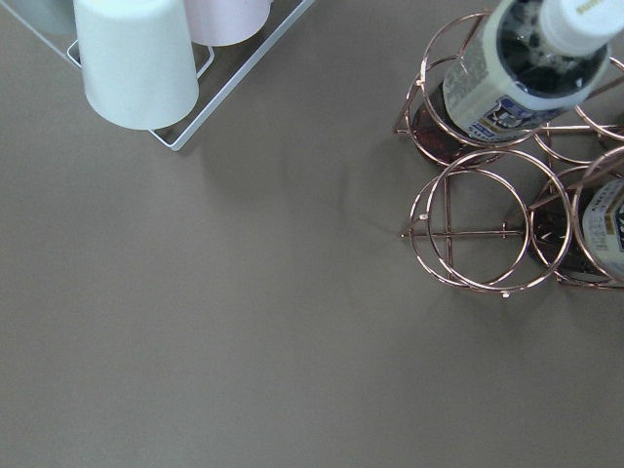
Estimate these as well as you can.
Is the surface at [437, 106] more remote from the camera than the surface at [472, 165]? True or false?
False.

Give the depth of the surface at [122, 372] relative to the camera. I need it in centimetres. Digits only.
37.7

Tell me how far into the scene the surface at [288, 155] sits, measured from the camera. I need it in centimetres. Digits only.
38.8

